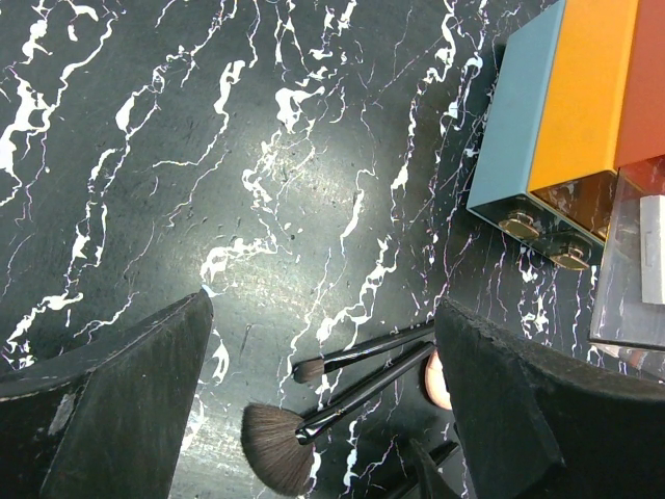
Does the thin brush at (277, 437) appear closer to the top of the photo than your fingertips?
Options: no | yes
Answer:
no
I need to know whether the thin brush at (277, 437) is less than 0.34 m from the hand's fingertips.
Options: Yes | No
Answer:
Yes
